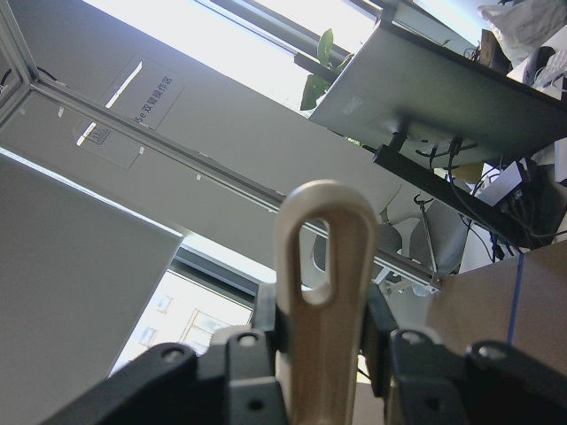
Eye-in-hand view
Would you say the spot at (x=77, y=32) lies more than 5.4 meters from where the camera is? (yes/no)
no
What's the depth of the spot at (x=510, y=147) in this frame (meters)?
The spot at (x=510, y=147) is at a depth of 0.759 meters.
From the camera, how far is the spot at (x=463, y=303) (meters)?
The estimated depth of the spot at (x=463, y=303) from the camera is 0.822 meters.
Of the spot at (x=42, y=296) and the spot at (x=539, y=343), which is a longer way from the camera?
Of the spot at (x=42, y=296) and the spot at (x=539, y=343), the one with the larger depth is the spot at (x=42, y=296).
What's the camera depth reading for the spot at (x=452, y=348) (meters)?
The camera sees the spot at (x=452, y=348) at a depth of 0.779 meters.
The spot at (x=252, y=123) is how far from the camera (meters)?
The z-distance from the camera to the spot at (x=252, y=123) is 2.304 meters.
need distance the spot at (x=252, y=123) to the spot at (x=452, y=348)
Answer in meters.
The vector from the spot at (x=252, y=123) to the spot at (x=452, y=348) has a length of 1.776 meters.
